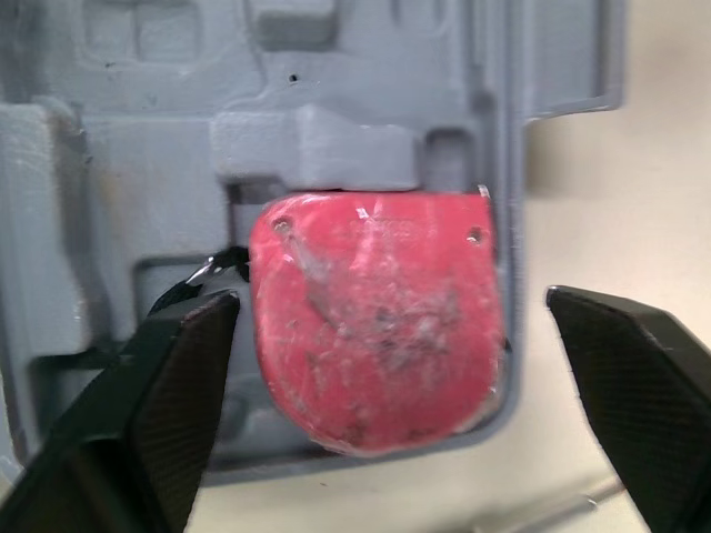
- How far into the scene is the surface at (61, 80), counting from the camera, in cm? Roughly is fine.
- 9 cm
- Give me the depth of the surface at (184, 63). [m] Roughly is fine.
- 0.10 m
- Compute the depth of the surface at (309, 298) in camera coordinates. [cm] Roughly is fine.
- 9 cm
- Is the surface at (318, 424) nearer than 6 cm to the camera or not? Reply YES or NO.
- NO
